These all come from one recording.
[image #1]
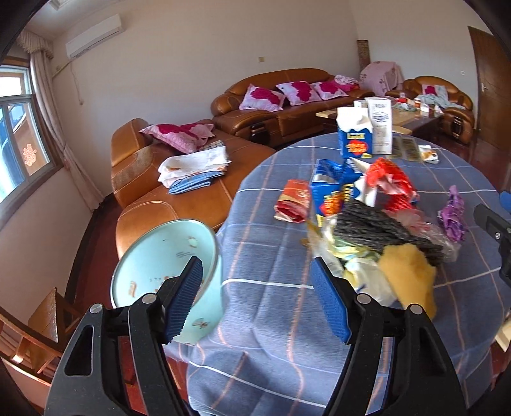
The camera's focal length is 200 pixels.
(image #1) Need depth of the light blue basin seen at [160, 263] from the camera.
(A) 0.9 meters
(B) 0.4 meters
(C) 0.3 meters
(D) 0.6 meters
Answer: B
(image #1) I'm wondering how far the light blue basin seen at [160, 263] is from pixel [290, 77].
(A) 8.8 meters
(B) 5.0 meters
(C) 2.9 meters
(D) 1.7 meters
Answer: C
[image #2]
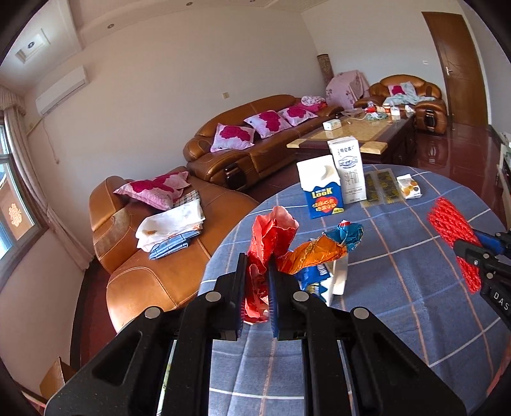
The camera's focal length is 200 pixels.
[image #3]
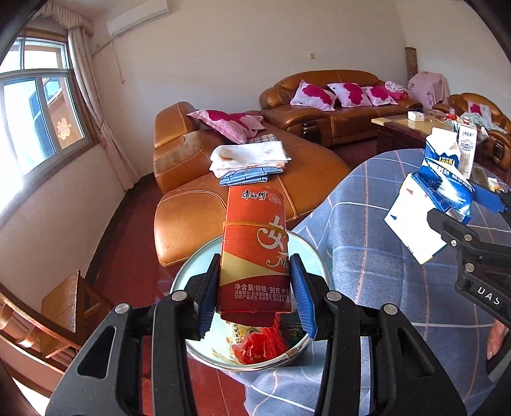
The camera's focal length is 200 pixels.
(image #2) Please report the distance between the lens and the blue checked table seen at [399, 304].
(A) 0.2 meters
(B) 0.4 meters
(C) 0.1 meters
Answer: A
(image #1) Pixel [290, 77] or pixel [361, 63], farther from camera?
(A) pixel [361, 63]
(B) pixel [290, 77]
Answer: A
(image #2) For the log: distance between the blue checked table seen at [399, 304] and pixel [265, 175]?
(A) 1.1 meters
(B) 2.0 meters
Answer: B
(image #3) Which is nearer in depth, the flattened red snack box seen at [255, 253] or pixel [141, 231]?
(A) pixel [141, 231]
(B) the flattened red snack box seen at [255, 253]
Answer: B
